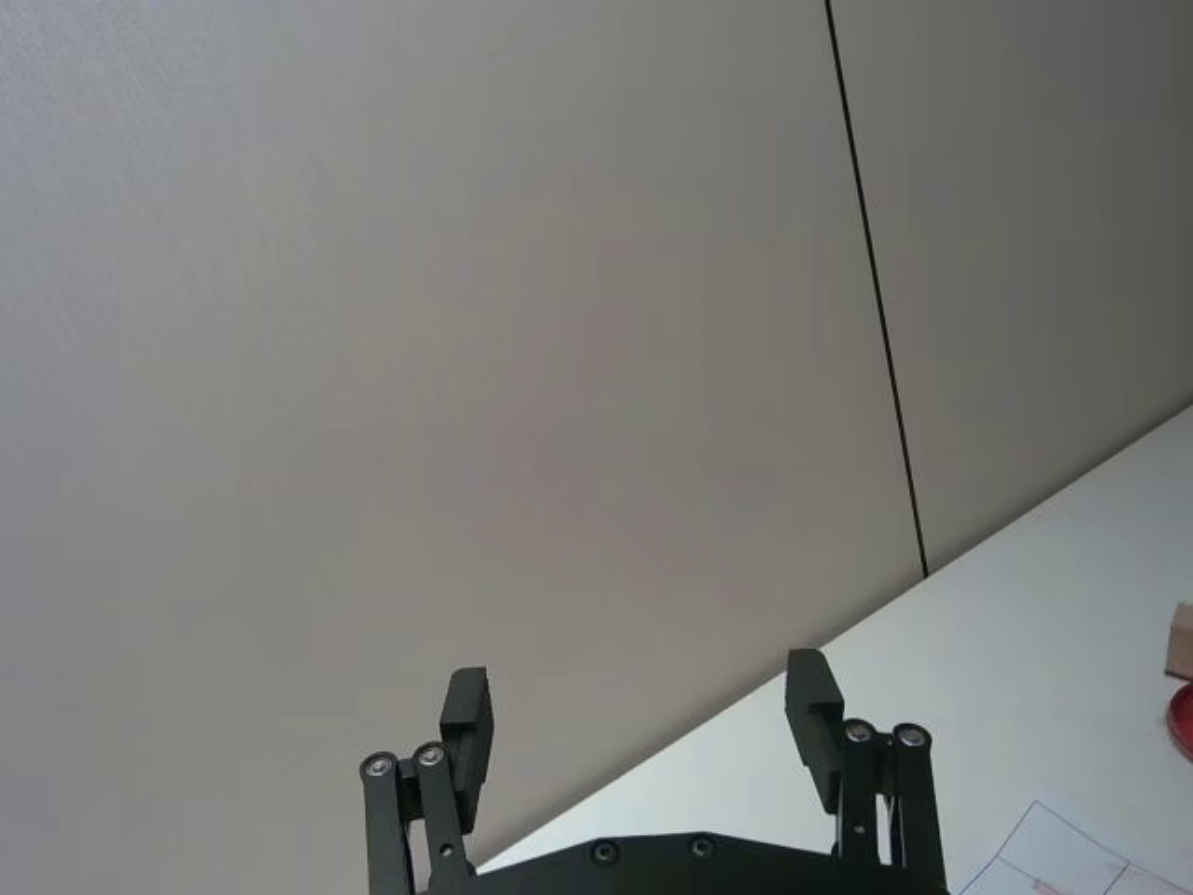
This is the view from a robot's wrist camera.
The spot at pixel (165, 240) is 27.7 centimetres above the table.
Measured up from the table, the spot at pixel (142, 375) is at 22.6 centimetres.
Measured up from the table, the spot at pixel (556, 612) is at 4.5 centimetres.
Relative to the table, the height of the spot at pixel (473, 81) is 32.1 centimetres.
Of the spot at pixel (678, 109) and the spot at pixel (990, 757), the spot at pixel (990, 757) is lower.
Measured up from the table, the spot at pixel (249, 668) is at 8.3 centimetres.
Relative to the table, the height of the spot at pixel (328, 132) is 30.8 centimetres.
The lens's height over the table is 31.5 centimetres.
